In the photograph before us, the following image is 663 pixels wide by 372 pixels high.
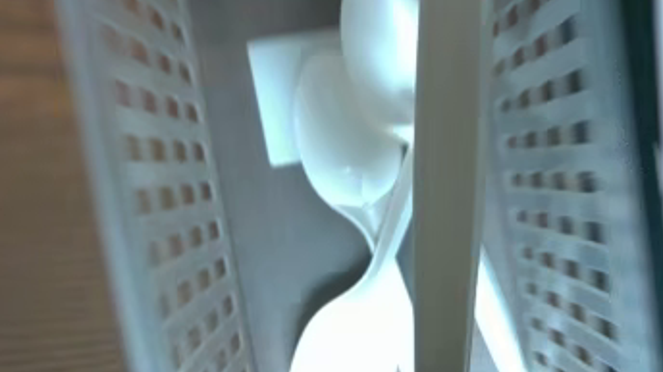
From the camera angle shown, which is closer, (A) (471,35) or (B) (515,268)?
(A) (471,35)

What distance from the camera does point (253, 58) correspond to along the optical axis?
237 millimetres

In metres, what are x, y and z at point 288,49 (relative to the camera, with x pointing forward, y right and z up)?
(0.237, -0.015, 0.050)

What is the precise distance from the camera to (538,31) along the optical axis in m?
0.220

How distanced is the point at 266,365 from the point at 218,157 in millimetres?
80

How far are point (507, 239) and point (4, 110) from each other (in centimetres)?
18.8

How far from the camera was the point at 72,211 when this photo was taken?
24.1 centimetres

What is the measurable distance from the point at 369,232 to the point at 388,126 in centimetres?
4.0

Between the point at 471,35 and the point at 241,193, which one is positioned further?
the point at 241,193

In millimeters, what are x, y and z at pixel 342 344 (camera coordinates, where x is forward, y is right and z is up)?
(234, 5, -59)

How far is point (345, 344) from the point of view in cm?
23.4

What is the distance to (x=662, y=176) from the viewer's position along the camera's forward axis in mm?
230

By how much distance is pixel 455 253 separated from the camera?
0.288 feet

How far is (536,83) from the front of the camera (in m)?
0.224

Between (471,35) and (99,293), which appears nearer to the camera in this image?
(471,35)

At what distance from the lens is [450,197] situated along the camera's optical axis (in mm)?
87

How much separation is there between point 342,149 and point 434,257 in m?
0.149

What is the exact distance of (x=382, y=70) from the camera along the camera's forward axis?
223 mm

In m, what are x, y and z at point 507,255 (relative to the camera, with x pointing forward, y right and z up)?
(0.236, 0.069, -0.027)

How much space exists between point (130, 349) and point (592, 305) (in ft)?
0.568

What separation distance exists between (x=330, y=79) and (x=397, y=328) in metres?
0.096
